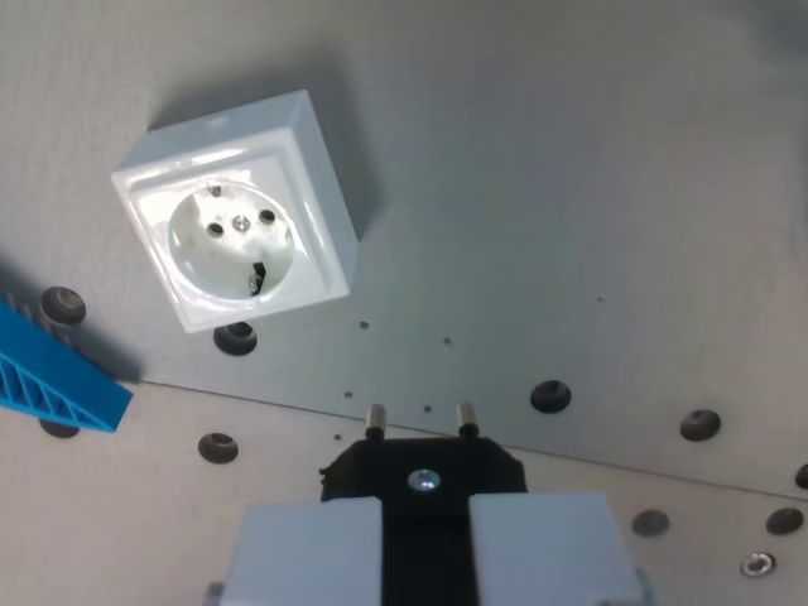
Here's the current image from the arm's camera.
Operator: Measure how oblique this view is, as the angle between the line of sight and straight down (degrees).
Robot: 27 degrees
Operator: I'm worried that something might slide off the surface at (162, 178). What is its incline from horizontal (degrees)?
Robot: 21 degrees
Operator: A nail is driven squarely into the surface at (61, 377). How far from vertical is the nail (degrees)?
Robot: 90 degrees
